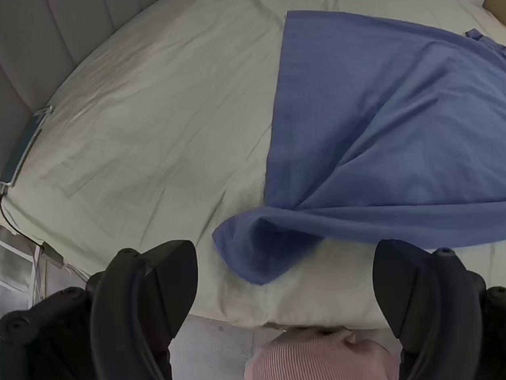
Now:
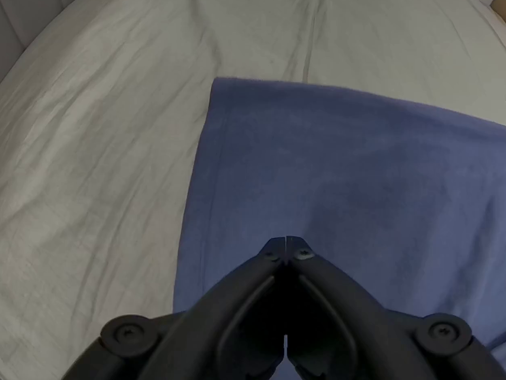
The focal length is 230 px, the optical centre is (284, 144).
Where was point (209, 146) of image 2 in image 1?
[284, 52]
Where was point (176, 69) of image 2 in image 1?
[258, 29]
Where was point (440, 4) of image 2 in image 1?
[425, 4]
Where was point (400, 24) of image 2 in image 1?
[389, 13]
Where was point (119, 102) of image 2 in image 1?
[226, 40]
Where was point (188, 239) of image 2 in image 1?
[277, 79]
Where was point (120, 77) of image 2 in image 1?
[222, 32]
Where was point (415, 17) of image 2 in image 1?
[401, 10]
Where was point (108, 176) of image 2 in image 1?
[226, 64]
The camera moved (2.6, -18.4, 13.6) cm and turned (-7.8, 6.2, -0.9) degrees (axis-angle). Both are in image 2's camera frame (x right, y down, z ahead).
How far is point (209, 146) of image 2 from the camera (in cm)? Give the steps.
Match in image 1: (284, 52)
Lens distortion: too large to triangulate
Depth ≈ 16.9 cm
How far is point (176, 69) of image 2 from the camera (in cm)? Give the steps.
Match in image 1: (258, 29)
Lens distortion: too large to triangulate
Depth ≈ 20.7 cm
